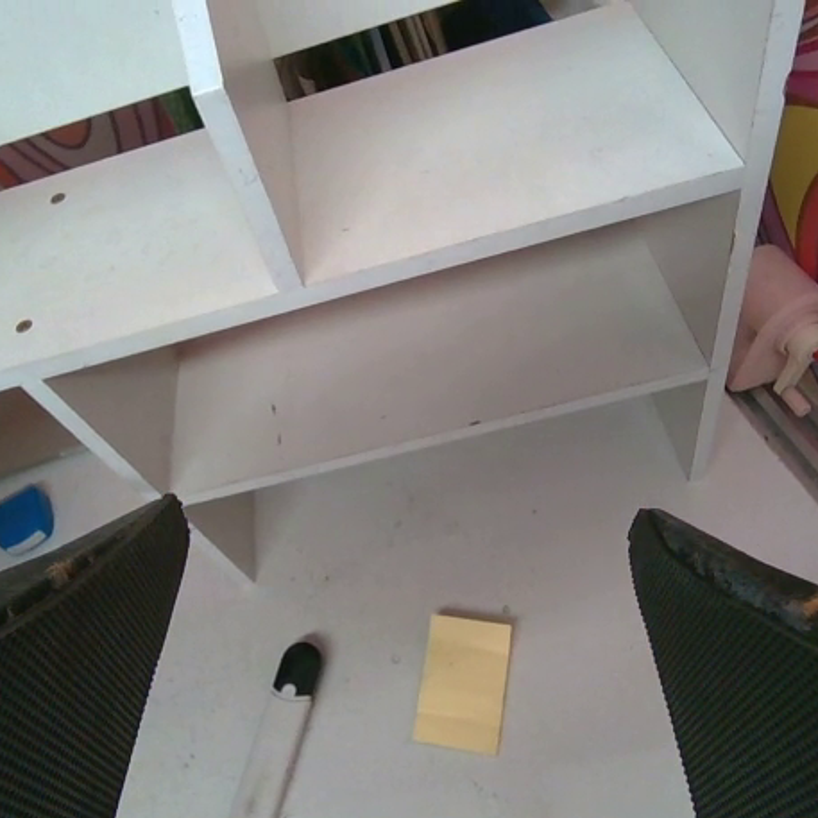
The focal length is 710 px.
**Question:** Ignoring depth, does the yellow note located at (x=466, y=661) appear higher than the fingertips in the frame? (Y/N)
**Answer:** N

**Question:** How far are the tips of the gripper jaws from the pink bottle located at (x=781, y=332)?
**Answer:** About 0.402 meters

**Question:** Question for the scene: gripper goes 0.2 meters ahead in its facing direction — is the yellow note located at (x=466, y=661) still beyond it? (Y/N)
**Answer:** N

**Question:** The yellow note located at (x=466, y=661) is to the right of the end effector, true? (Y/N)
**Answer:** Y

